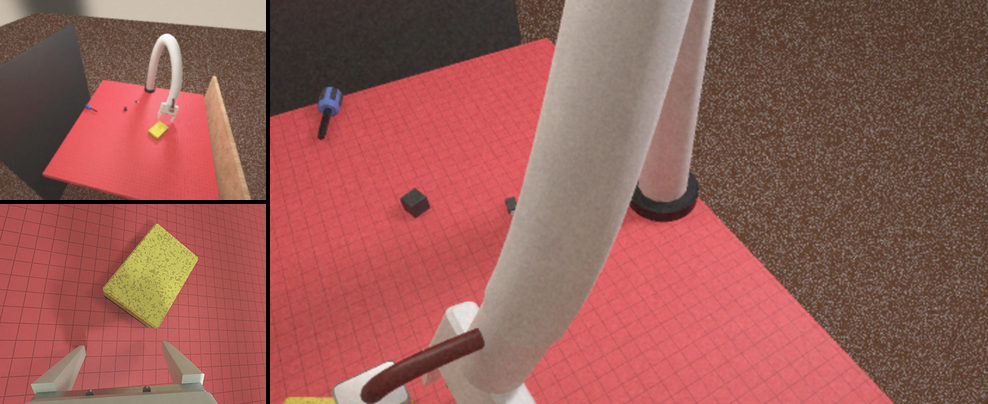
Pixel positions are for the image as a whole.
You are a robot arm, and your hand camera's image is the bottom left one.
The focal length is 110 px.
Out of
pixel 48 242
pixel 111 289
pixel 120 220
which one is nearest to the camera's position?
pixel 111 289

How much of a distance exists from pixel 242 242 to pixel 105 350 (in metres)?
0.305

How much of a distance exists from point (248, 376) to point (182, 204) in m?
0.295

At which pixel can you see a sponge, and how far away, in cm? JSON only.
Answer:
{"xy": [151, 277], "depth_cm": 12.2}

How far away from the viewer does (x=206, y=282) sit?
0.571 feet

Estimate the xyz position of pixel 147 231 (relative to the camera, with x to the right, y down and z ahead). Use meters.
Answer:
(0.022, -0.108, 0.164)

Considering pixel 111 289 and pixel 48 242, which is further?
pixel 48 242

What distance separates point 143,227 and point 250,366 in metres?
0.267

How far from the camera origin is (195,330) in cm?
15.7

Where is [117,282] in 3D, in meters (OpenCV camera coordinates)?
(-0.016, -0.022, 0.113)

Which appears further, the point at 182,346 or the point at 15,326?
the point at 182,346

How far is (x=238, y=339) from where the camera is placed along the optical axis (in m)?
0.171

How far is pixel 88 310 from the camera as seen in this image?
129 mm

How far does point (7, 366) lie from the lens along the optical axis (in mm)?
106

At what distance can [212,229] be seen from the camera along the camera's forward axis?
0.195 metres

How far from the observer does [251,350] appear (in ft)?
0.569

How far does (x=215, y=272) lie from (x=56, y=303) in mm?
237

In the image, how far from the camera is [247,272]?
198 mm
